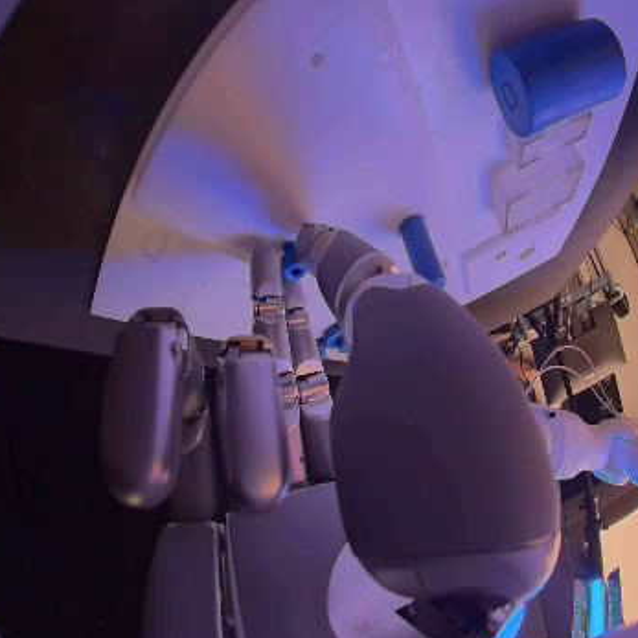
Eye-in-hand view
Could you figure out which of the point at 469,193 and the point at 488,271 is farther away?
the point at 488,271
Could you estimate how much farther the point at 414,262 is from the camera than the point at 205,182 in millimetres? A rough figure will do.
around 31 millimeters
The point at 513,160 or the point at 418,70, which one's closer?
the point at 418,70
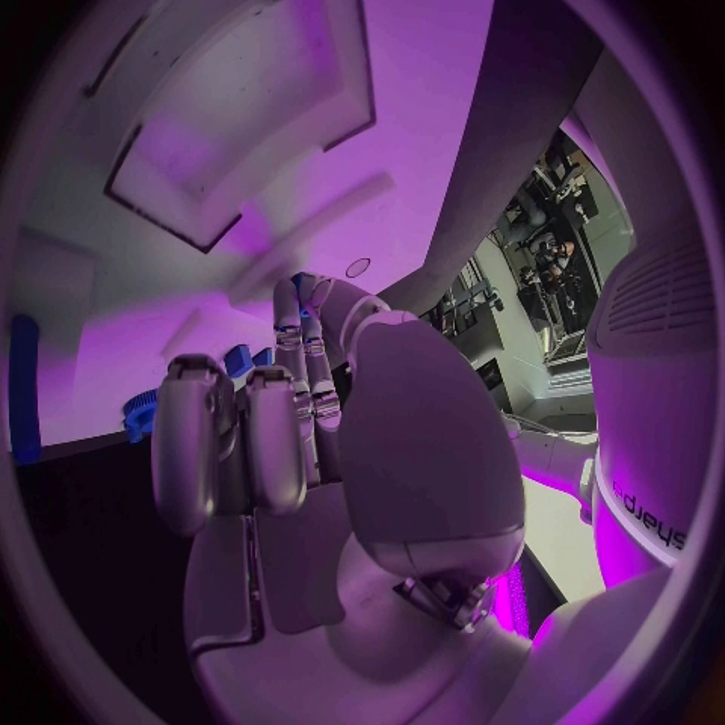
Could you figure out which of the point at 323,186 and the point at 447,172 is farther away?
the point at 447,172
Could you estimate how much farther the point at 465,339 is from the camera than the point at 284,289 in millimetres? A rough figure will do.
around 1217 millimeters
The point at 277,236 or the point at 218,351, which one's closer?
the point at 277,236
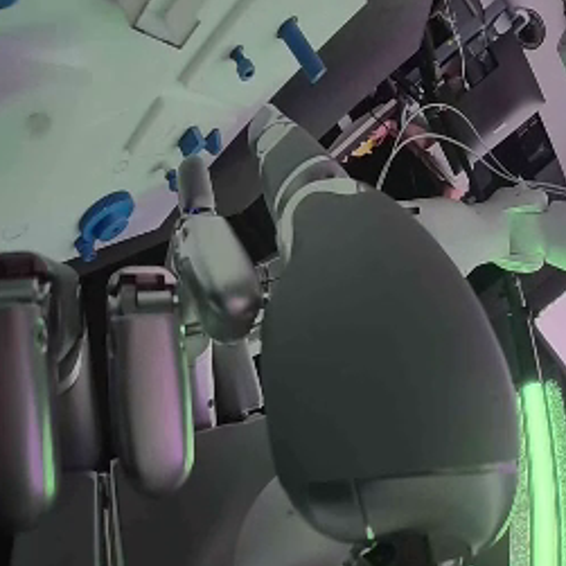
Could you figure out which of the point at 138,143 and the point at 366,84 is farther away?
the point at 366,84
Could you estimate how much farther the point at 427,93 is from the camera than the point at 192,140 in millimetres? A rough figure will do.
around 473 millimeters
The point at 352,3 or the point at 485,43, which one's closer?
the point at 352,3
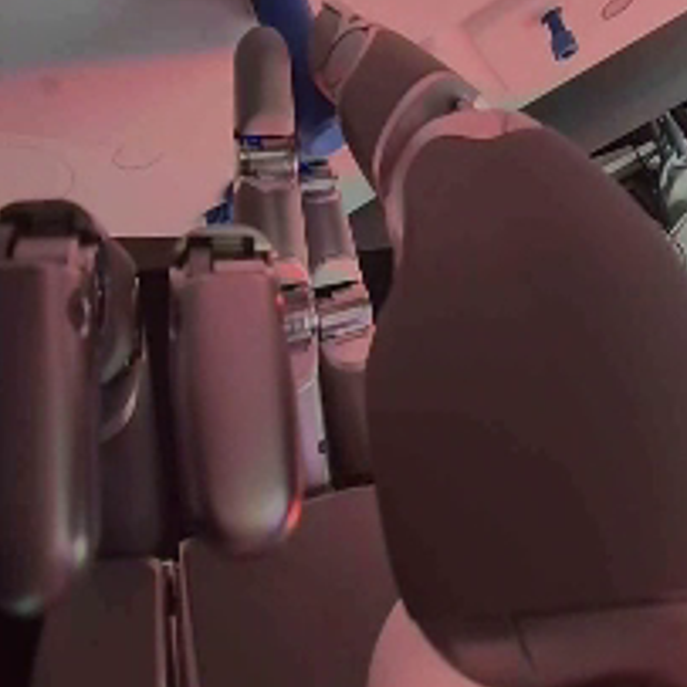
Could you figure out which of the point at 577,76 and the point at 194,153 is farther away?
the point at 577,76
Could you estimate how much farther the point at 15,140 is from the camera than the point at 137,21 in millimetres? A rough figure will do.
around 27 millimeters
